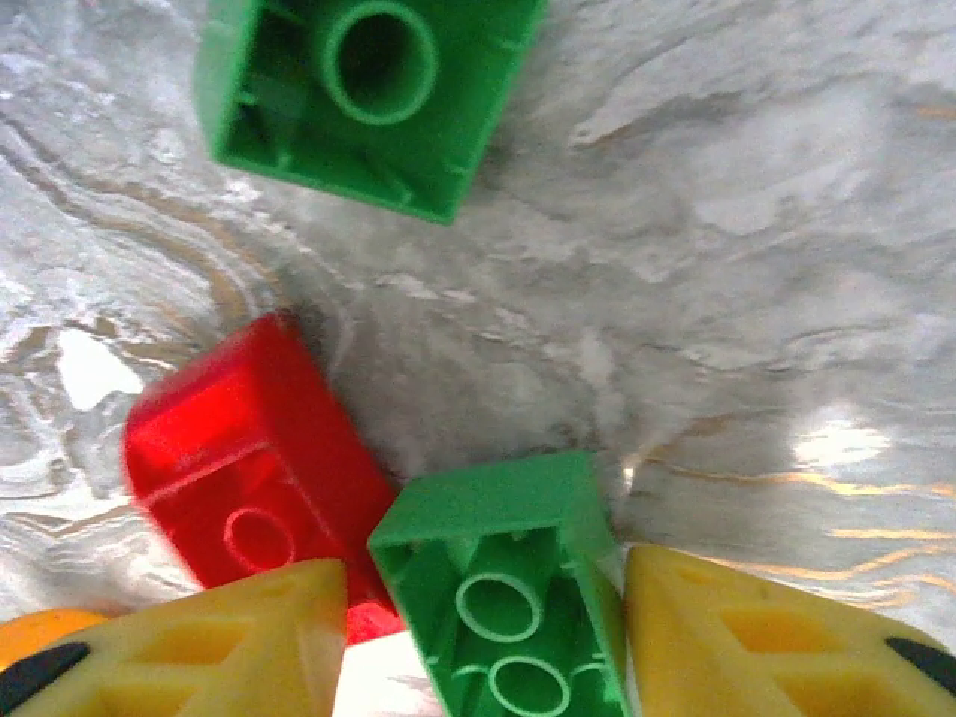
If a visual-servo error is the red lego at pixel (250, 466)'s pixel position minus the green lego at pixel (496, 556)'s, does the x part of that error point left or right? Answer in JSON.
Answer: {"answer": "left"}
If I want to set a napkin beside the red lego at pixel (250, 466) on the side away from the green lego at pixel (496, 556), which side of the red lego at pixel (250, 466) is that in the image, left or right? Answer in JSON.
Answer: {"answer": "left"}
